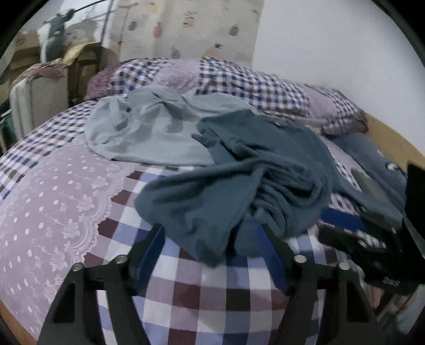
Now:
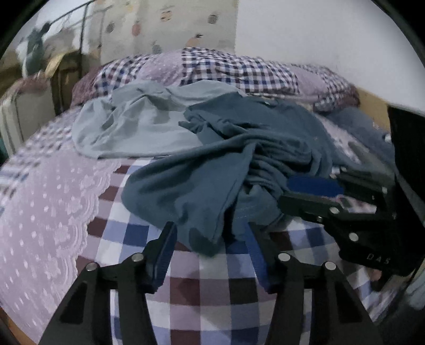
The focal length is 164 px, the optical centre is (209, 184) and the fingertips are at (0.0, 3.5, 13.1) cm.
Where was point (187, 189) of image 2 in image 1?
[198, 205]
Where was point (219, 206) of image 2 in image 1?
[225, 224]
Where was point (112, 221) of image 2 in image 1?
[123, 224]
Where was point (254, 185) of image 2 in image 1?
[259, 208]
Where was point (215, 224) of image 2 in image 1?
[221, 239]
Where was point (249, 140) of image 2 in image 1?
[258, 164]
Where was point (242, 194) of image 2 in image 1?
[247, 215]
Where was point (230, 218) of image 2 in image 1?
[234, 235]
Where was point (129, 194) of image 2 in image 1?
[143, 202]
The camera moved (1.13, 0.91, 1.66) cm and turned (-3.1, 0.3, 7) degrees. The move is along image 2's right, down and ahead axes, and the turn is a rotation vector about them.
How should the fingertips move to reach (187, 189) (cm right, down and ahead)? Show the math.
In image 1: (198, 205)
Lens distortion: small
Corrected for the turn = (198, 205) rotated by (3.1, -0.3, -7) degrees = (199, 197)
Parallax in x = 199 − 187 = 12 px
Pixels from centre = 199 − 209 = -10 px
Depth = (focal length × move right − pixels from centre × move ahead) ÷ parallax = (164 × 1.13 − (-10) × 1.66) ÷ 12 = (185.32 − (-16.6)) ÷ 12 = 201.92 ÷ 12 = 16.8 cm
Right of the camera = (x − centre x) × depth ÷ focal length = (187 − 209) × 16.8 ÷ 164 = -2.3 cm
Down from the camera = (y − centre y) × depth ÷ focal length = (189 − 184) × 16.8 ÷ 164 = 0.5 cm
From the fingertips = (right, down, depth) − fingertips = (-2.3, 0.5, 16.8) − (0.0, 3.5, 13.1) = (-2.3, -3.0, 3.7) cm
Would the fingertips close on that exact spot? no
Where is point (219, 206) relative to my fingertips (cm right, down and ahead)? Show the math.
In image 1: (225, 224)
Lens distortion: too large to triangulate
Depth ≈ 13.7 cm
Right of the camera = (x − centre x) × depth ÷ focal length = (219 − 209) × 13.7 ÷ 164 = 0.8 cm
Down from the camera = (y − centre y) × depth ÷ focal length = (206 − 184) × 13.7 ÷ 164 = 1.8 cm
From the fingertips = (right, down, depth) − fingertips = (0.8, 1.8, 13.7) − (0.0, 3.5, 13.1) = (0.8, -1.7, 0.6) cm
Would the fingertips close on that exact spot? maybe
